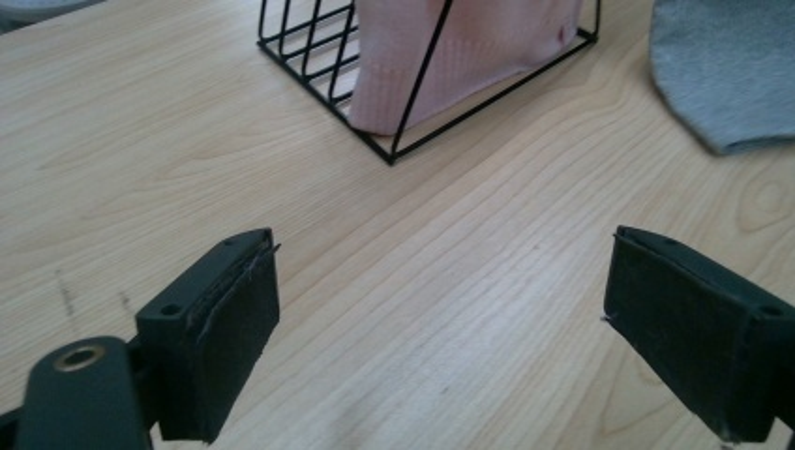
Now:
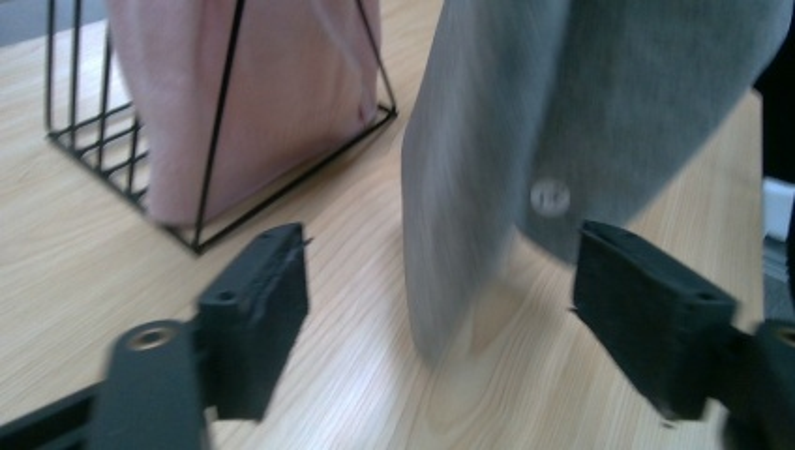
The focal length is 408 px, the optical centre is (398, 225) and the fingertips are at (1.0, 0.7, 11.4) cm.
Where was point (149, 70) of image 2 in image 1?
out of view
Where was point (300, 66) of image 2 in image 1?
out of view
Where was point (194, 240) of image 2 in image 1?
[392, 148]
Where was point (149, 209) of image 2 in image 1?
[347, 114]
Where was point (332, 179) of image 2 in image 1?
[526, 103]
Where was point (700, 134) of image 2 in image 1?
out of view
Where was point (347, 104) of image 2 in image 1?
[557, 19]
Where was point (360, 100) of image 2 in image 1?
[565, 19]
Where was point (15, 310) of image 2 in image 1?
[242, 191]
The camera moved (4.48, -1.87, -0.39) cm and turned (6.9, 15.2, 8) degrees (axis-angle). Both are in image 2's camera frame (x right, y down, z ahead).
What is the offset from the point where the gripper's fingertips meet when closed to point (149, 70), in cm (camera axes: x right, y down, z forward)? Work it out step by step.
Match in image 1: out of view, so can't triangulate
Depth ~ 17.5 cm
Right of the camera = (x - centre x) * depth / focal length = (149 - 398) * 17.5 / 408 = -10.7 cm
Down from the camera = (y - centre y) * depth / focal length = (70 - 225) * 17.5 / 408 = -6.6 cm
From the fingertips = (right, down, depth) - fingertips = (-10.7, -6.6, 17.5) - (1.0, 0.7, 11.4) = (-11.7, -7.3, 6.1) cm
Between the fingers? no
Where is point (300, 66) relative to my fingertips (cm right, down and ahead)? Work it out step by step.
Match in image 1: out of view, so can't triangulate
Depth ~ 21.7 cm
Right of the camera = (x - centre x) * depth / focal length = (300 - 398) * 21.7 / 408 = -5.2 cm
Down from the camera = (y - centre y) * depth / focal length = (66 - 225) * 21.7 / 408 = -8.5 cm
From the fingertips = (right, down, depth) - fingertips = (-5.2, -8.5, 21.7) - (1.0, 0.7, 11.4) = (-6.2, -9.2, 10.3) cm
Between the fingers? no
